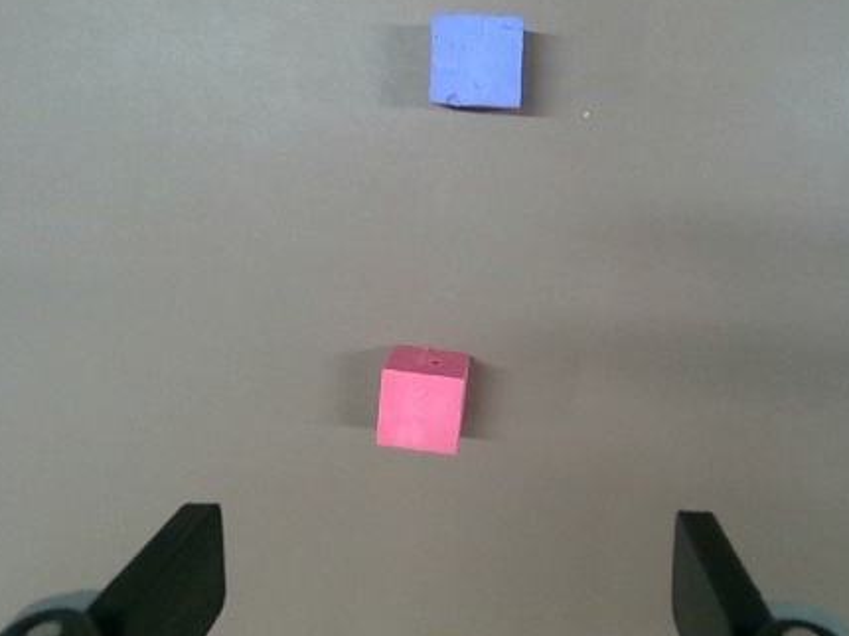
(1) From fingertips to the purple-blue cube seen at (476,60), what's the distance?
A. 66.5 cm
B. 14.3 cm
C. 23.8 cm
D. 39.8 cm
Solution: D
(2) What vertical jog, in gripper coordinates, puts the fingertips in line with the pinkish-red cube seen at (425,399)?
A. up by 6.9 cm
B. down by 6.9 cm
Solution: B
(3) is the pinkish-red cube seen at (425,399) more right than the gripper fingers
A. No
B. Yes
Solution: A
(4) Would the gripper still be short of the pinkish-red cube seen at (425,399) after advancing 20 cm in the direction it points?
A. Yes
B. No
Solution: A
